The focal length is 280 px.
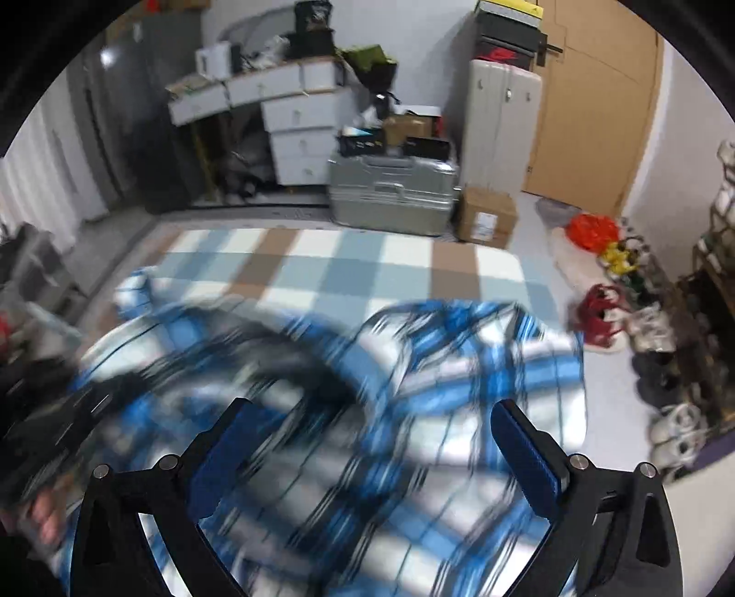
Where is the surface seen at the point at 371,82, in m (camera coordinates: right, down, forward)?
(-0.022, -1.009, 0.903)

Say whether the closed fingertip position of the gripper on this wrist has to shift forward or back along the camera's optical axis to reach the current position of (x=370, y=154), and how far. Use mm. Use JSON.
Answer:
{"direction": "forward", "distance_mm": 727}

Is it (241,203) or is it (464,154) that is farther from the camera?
(241,203)

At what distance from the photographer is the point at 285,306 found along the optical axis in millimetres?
326

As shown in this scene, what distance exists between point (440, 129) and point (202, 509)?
1244mm

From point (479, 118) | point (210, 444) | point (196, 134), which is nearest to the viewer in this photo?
point (210, 444)

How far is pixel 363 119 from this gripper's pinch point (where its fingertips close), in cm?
104.5

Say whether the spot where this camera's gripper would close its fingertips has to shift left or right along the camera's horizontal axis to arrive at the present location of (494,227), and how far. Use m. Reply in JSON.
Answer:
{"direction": "right", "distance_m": 0.435}

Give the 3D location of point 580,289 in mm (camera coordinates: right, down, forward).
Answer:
(750, -104, 843)

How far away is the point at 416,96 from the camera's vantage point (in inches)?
42.59

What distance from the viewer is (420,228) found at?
1003 mm

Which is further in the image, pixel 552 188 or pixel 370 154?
pixel 552 188

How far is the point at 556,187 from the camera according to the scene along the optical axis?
48.71 inches

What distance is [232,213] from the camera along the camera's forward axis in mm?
1252

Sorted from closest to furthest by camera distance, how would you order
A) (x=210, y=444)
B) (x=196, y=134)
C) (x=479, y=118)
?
(x=210, y=444) → (x=479, y=118) → (x=196, y=134)

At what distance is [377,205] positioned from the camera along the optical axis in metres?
0.976

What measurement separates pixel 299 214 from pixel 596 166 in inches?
63.61

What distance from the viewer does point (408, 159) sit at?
82.7 centimetres

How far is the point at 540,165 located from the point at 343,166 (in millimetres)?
1087

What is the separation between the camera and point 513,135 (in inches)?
31.18

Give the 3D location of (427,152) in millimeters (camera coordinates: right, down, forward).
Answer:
(177, -570, 845)

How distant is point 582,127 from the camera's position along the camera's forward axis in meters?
0.921

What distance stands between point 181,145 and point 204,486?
172.9cm

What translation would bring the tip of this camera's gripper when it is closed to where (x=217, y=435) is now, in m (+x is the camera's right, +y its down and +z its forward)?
(-0.052, 0.001, -0.055)

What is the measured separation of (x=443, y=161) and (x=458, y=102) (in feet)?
2.015

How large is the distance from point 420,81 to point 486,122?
0.537 metres

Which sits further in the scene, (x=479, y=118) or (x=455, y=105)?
(x=455, y=105)
